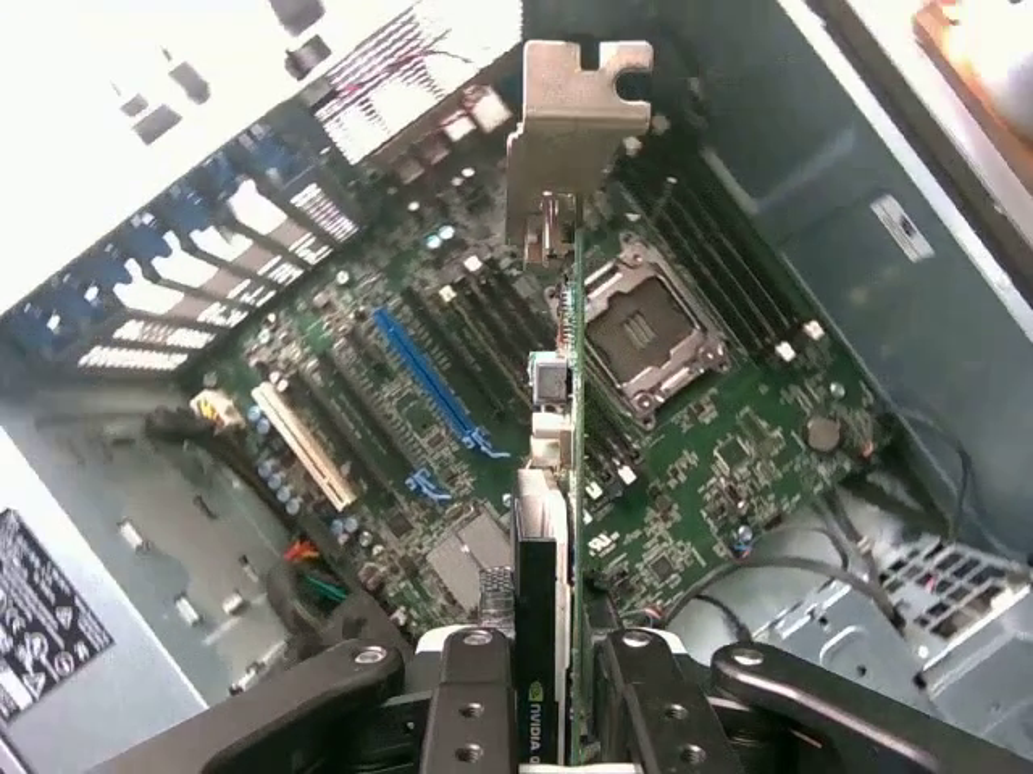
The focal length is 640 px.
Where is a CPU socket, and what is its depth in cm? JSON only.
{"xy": [654, 339], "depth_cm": 37.3}
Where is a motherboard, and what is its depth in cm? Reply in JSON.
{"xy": [381, 394], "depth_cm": 37.7}
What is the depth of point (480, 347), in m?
0.375
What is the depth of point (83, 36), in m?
0.392
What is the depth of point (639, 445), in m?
0.376
